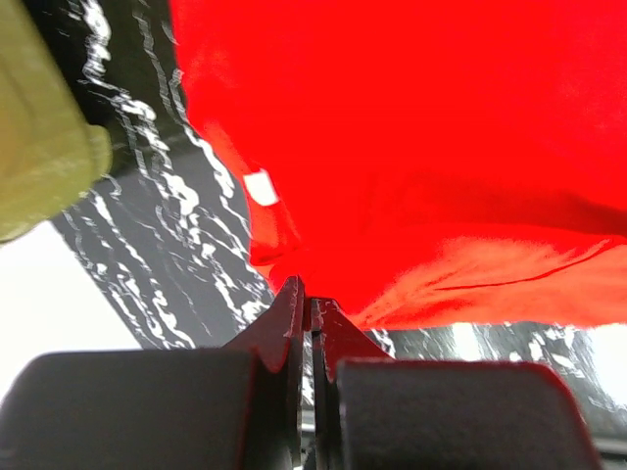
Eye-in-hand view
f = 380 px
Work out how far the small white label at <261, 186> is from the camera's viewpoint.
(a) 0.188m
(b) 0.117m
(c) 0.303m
c
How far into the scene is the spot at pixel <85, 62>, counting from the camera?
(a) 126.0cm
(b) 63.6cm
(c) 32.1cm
c
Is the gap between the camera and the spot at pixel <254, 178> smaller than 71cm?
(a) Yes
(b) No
a
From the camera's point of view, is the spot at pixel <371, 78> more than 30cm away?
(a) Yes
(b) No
b
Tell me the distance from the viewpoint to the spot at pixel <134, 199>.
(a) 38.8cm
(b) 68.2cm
a
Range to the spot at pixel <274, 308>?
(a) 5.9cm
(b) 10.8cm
b
